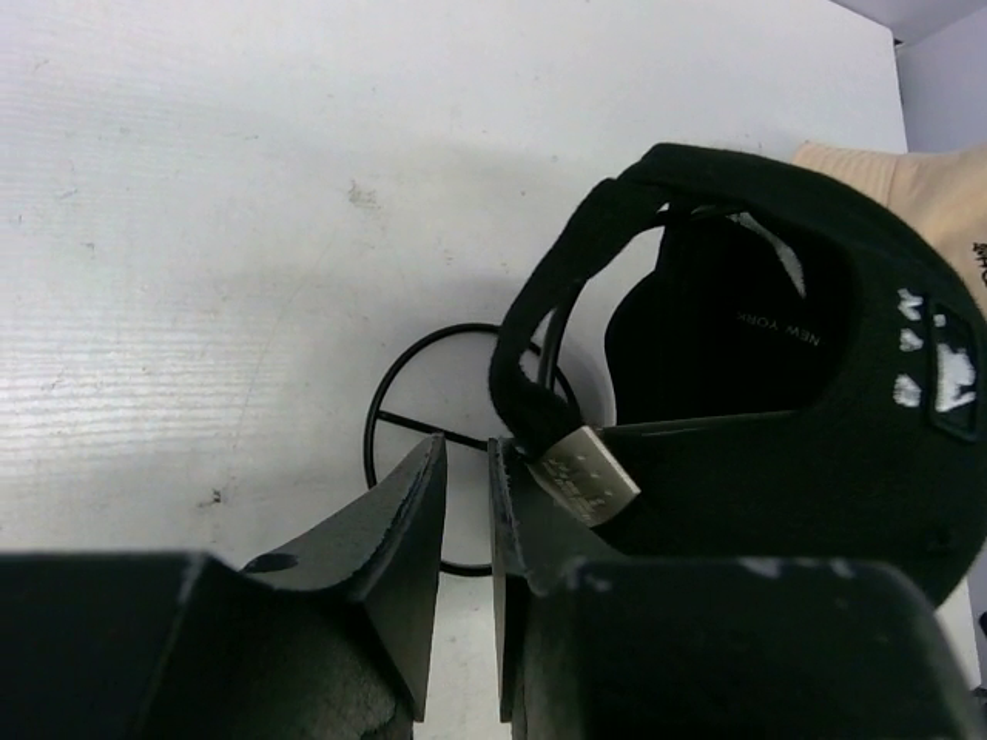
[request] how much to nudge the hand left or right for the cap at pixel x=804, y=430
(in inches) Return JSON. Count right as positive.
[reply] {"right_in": 3.0}
